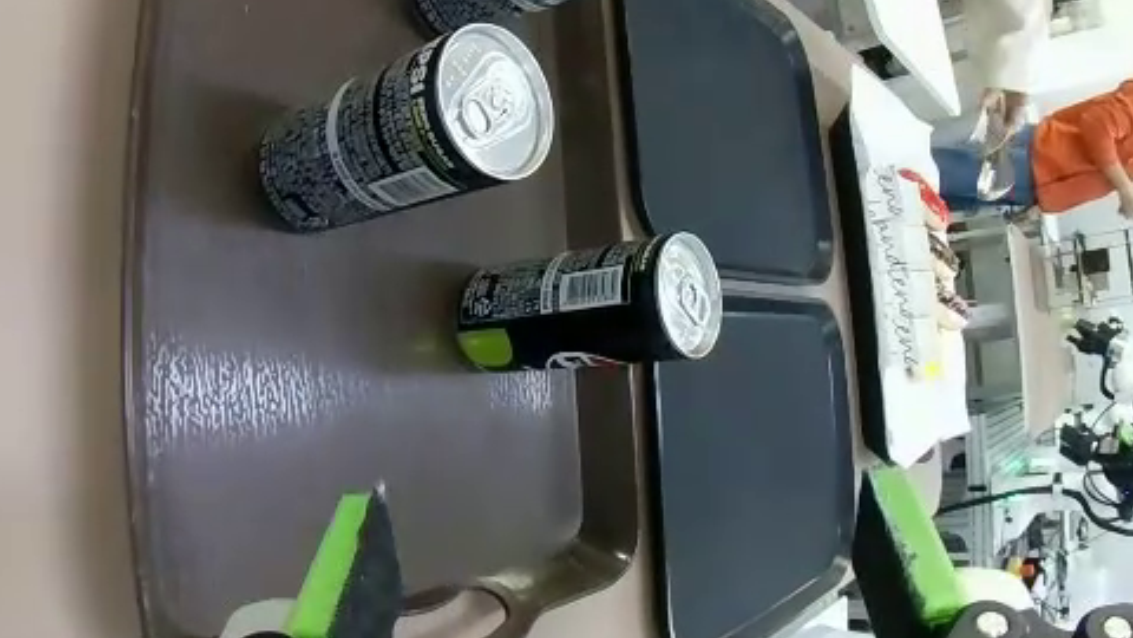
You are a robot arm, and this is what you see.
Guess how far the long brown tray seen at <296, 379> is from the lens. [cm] 32.8cm
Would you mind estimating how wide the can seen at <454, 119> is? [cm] 4.5cm
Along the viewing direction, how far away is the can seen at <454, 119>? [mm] 255mm
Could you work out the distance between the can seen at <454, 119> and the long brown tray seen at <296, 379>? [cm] 14.0cm
